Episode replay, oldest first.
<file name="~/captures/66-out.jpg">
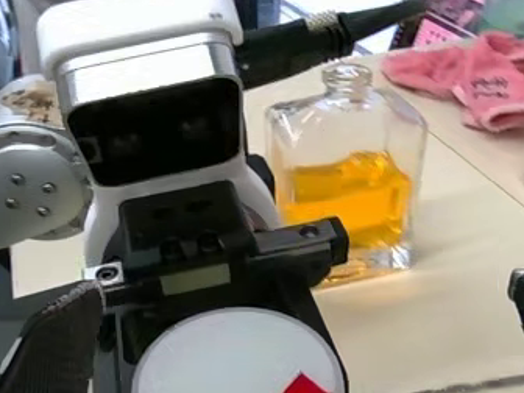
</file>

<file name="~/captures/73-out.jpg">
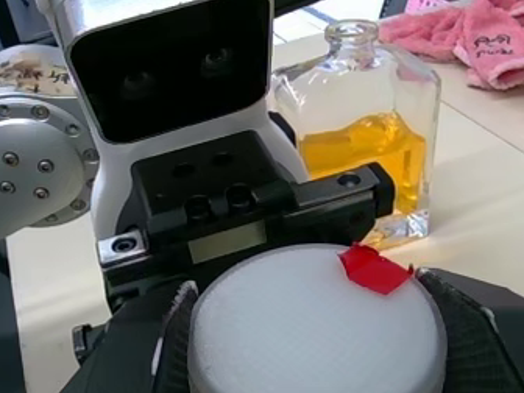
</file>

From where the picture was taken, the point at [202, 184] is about 139 millimeters away.
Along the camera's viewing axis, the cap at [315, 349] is 82 millimeters out.
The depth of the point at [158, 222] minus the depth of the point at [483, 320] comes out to 56 millimeters.
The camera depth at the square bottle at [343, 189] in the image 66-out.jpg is 382 millimeters.
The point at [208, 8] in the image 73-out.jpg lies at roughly 112 millimeters from the camera.
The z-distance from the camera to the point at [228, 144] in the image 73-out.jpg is 147 millimeters.
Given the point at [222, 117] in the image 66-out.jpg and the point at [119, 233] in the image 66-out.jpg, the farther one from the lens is the point at [119, 233] in the image 66-out.jpg.
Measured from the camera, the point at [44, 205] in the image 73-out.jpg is 227 millimeters away.
